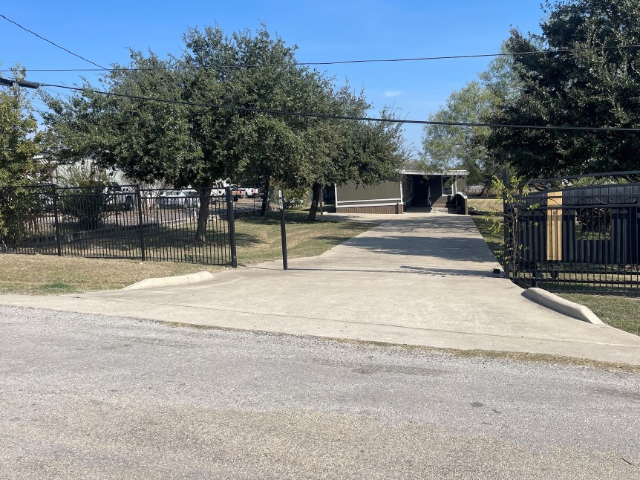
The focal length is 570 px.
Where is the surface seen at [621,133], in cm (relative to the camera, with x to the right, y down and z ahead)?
(807, -285, 1510)

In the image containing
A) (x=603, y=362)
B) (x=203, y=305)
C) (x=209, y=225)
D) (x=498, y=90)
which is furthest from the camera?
(x=498, y=90)

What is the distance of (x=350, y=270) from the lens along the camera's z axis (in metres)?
14.1

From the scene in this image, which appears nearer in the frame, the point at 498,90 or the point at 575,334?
the point at 575,334

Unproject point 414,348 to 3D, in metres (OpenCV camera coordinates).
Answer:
(1.17, 1.34, 7.12)

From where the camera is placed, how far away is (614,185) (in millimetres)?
11353

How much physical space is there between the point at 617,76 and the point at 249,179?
1148cm

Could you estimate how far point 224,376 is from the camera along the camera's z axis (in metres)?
5.86

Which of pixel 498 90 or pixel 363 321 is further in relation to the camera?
pixel 498 90

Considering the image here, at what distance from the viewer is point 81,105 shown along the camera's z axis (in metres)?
16.8

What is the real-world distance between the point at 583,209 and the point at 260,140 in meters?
8.81

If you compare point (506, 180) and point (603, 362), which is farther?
point (506, 180)

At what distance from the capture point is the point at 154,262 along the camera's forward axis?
1496cm

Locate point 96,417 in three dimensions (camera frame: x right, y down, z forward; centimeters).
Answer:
(-180, 143, 472)

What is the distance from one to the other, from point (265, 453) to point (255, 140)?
12726 mm

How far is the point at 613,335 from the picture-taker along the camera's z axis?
7905 millimetres

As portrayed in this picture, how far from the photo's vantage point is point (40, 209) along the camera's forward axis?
16.3m

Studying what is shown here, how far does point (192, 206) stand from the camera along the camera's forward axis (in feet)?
52.2

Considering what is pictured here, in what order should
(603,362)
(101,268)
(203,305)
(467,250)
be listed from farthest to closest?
1. (467,250)
2. (101,268)
3. (203,305)
4. (603,362)

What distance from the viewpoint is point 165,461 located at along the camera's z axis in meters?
3.96

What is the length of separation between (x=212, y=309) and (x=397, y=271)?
5.47 meters

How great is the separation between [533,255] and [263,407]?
8012 mm

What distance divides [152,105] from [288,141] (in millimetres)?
4000
